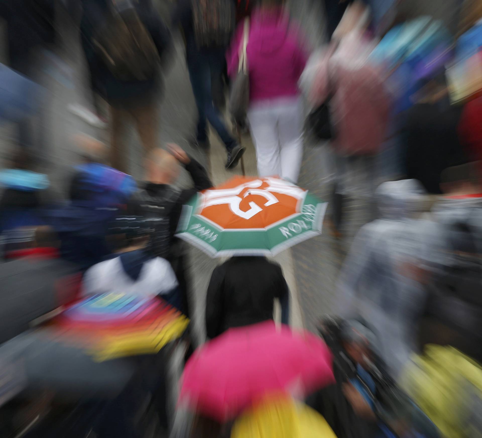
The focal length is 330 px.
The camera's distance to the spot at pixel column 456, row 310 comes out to 2.24 m.
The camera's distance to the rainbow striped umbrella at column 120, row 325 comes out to 1.99 m.
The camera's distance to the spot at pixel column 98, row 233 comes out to 2.89 m.
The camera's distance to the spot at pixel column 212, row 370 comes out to 1.60 m.
